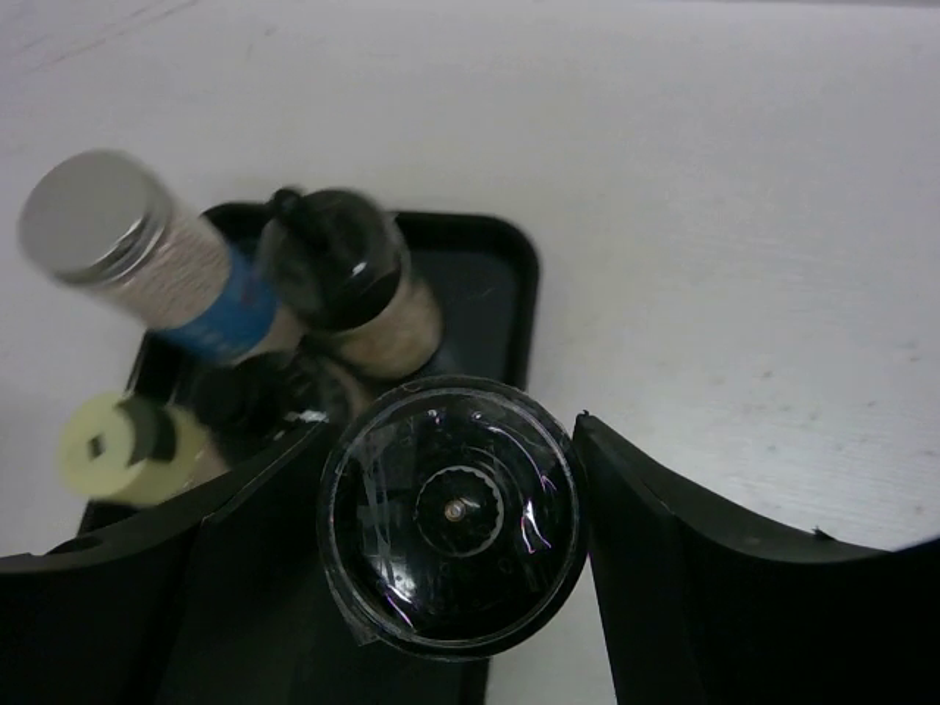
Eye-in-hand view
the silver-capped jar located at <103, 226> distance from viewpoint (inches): 8.9
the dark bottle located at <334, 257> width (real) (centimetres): 5.7
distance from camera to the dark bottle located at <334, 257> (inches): 9.9
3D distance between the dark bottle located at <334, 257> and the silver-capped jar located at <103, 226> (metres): 0.090
